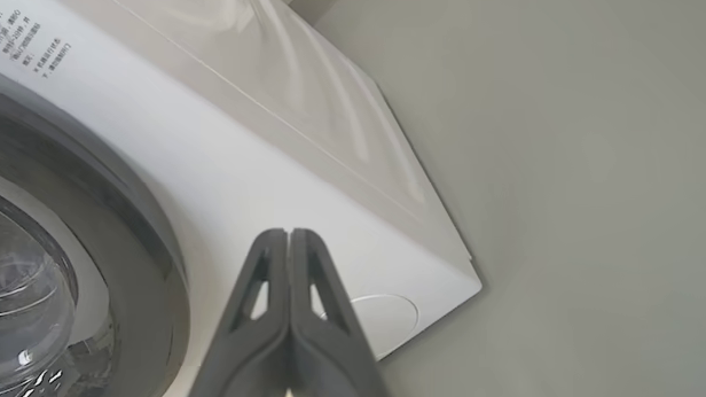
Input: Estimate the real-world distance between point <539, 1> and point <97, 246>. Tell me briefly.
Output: roughly 658 millimetres
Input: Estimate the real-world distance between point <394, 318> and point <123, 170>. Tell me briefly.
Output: roughly 324 millimetres
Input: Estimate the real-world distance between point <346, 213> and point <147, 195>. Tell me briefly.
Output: roughly 167 millimetres
